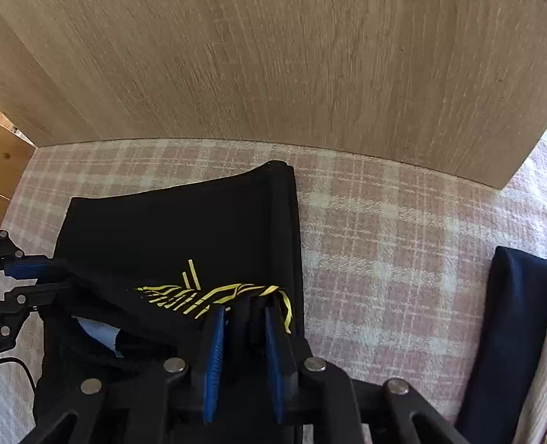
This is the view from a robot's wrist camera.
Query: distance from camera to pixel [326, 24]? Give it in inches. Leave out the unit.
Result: 4.3
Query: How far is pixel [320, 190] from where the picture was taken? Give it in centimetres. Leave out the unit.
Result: 19.1
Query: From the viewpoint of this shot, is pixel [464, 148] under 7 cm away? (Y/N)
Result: N
